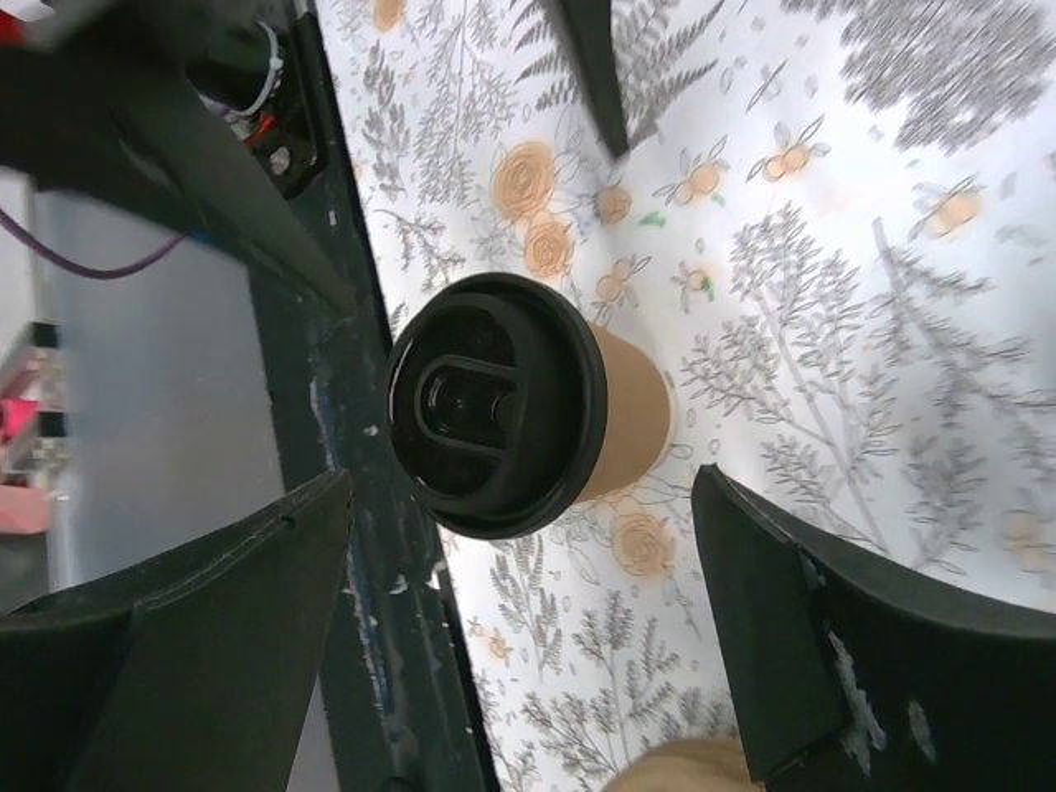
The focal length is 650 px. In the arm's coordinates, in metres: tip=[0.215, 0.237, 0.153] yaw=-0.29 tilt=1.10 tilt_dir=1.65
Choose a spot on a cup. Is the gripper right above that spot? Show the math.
Cup: at (525, 413)
Where the gripper would land: (720, 482)
Gap right in the picture ≈ -0.020 m
Gap up in the picture ≈ 0.020 m
Picture right, in the arm's axes = (cos(yaw), sin(yaw)) = (cos(-0.29), sin(-0.29)) = (0.958, -0.286)
Picture up, in the arm's axes = (-sin(yaw), cos(yaw)) = (0.286, 0.958)
Move = gap right · picture right + gap up · picture up = -0.020 · (0.958, -0.286) + 0.020 · (0.286, 0.958) = (-0.013, 0.025) m
Target = tip + move = (0.215, 0.237) + (-0.013, 0.025) = (0.202, 0.262) m
Distance to move = √((-0.013)² + 0.025²) = 0.028 m
Lined up (within 0.02 m)? 0.028 ≥ 0.02, so no
